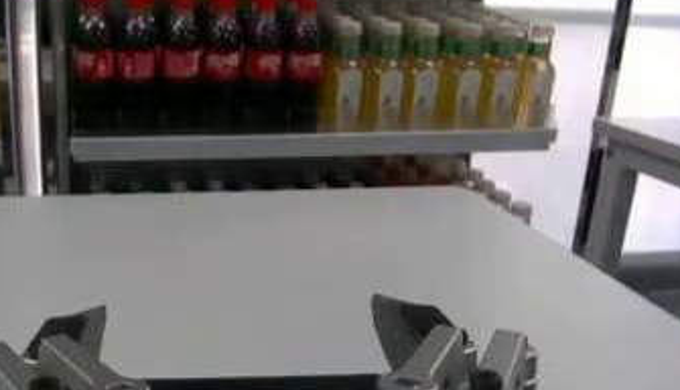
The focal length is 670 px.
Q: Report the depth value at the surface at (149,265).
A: 19.2 inches
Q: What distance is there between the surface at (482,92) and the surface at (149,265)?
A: 35.9 inches
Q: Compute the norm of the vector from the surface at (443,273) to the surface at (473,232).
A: 3.9 inches
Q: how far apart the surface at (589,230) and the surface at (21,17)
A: 40.7 inches
